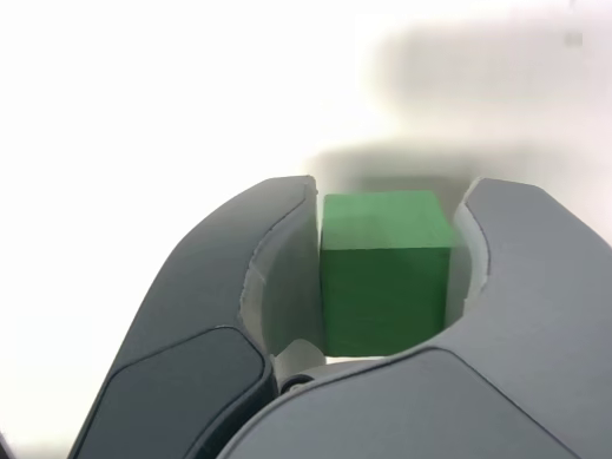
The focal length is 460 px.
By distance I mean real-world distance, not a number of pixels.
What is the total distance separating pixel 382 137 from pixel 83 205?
148 mm

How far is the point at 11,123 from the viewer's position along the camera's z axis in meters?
0.211

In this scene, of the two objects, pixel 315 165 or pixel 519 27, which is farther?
pixel 315 165

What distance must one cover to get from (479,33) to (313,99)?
0.224 feet

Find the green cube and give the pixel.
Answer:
[386,271]

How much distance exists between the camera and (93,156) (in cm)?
21.4

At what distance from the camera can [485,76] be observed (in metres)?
0.176

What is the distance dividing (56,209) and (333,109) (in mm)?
147

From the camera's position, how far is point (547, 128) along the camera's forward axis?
182mm

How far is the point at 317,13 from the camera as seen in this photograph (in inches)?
6.86

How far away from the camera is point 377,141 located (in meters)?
0.193

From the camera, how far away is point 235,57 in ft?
0.609

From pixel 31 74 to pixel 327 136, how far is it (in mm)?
132

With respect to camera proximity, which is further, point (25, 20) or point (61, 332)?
point (61, 332)

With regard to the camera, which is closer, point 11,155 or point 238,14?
point 238,14

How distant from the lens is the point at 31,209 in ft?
0.759

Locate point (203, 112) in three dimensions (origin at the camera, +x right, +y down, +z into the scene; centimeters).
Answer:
(-4.4, -5.0, 19.8)

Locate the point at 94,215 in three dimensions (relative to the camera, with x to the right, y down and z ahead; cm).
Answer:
(-10.4, -0.7, 22.8)
